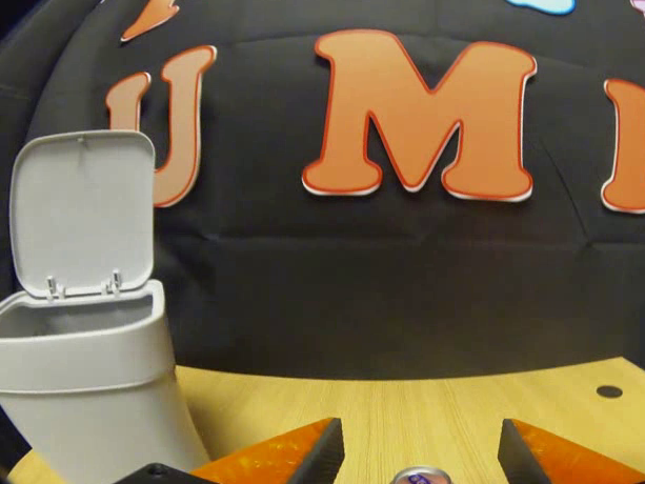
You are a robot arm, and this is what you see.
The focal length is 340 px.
please estimate depth for the spot at pixel 173,287
I need it in m.

0.677 m

please estimate depth for the worktop @ 431,406
I need it in m.

0.503 m

please estimate depth for the spot at pixel 180,92
I need it in m.

0.538 m

